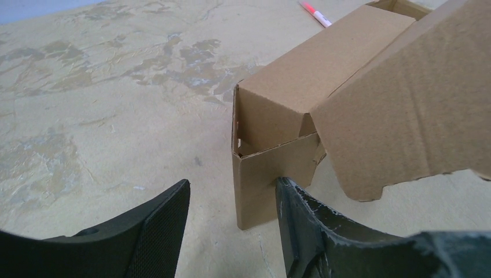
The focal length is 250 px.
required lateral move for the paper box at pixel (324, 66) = right
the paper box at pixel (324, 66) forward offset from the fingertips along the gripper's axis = 58 mm
